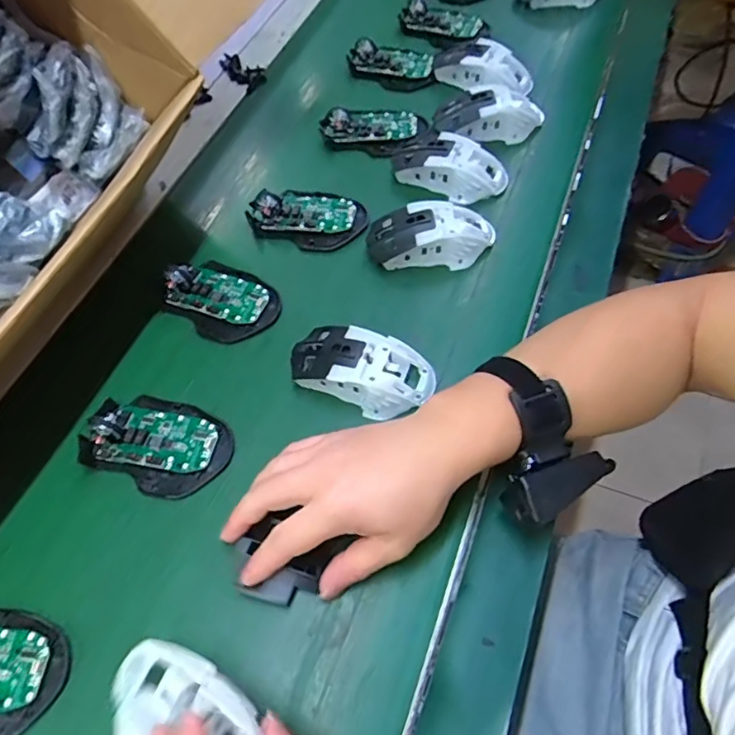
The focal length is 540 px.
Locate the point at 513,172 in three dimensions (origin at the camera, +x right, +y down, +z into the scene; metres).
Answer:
(0.148, -0.198, 0.555)

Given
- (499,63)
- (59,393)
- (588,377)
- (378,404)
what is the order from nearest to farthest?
(588,377), (378,404), (499,63), (59,393)

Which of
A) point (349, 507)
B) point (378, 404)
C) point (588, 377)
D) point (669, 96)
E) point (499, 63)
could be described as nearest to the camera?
point (349, 507)

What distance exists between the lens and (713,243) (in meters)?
1.188

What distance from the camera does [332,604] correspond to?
35.9 centimetres

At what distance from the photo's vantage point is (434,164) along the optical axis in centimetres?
52.5

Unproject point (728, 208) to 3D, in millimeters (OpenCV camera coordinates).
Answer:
(772, -340, 1173)

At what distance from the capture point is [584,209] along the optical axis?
1.707 ft

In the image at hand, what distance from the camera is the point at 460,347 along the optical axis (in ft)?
1.778

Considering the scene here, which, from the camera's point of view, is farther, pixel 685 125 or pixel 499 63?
pixel 685 125

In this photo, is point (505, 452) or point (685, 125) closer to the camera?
point (505, 452)

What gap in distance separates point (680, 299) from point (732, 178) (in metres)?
0.997

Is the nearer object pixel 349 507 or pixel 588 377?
pixel 349 507

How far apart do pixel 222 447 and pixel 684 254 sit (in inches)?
46.54

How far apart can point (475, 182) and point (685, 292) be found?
0.230m

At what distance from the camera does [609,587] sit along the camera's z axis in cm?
48.3

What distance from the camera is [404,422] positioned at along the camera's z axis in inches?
14.10

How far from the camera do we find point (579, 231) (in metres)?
0.506

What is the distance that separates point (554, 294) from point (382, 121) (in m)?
0.280

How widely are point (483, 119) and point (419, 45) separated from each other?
18.3 centimetres

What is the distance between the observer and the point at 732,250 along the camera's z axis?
1291 mm

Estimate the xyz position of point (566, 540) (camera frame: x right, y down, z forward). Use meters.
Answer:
(0.196, 0.170, 0.537)

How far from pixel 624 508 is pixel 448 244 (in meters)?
0.847
